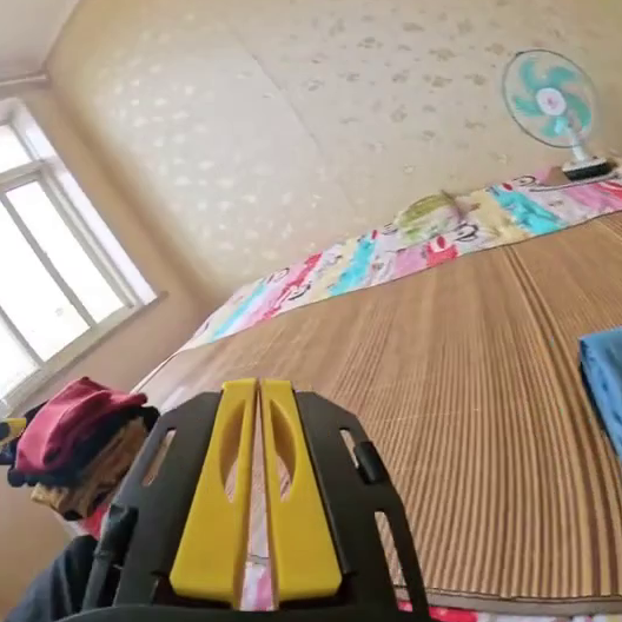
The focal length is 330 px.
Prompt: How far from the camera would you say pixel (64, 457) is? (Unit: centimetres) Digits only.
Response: 49.5

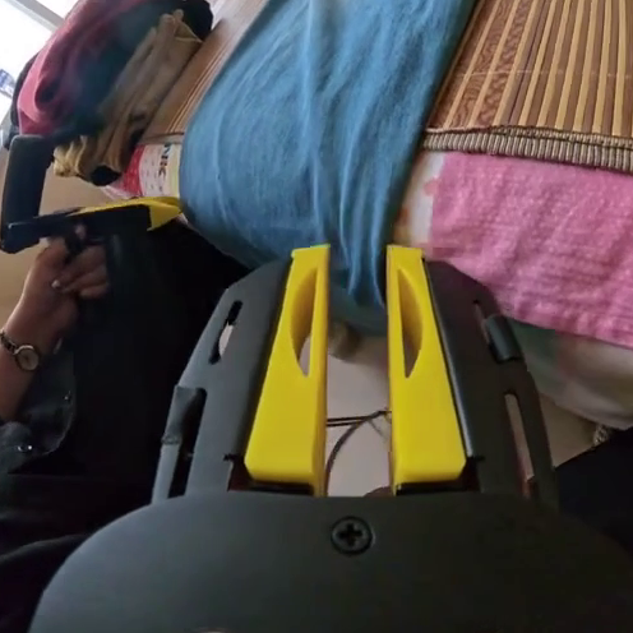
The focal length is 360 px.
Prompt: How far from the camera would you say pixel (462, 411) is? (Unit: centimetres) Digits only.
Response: 6.9

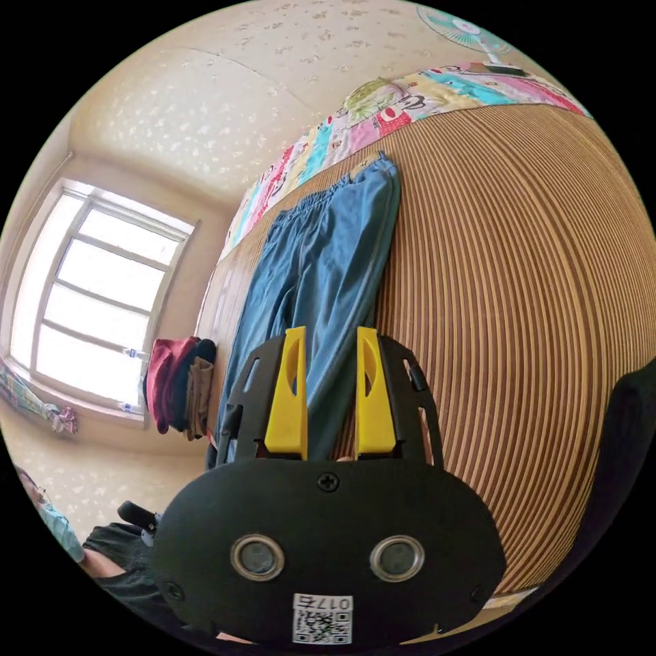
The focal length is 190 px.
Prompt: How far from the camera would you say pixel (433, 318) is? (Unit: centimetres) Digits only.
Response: 16.9

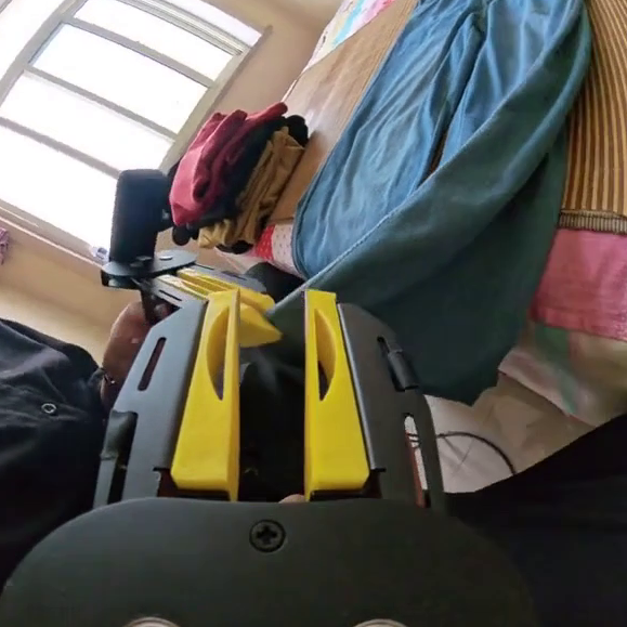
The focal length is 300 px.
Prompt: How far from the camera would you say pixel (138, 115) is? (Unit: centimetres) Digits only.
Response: 134.2

